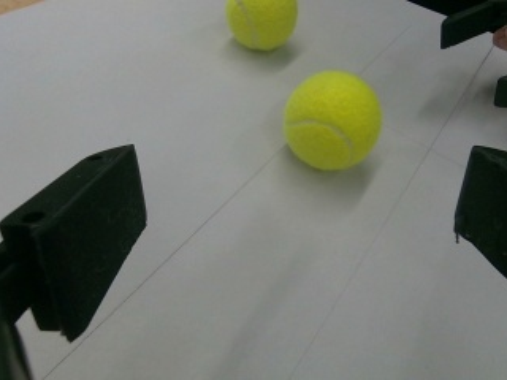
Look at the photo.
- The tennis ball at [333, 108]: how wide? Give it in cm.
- About 6.2cm
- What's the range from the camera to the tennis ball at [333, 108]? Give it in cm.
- About 20.7cm
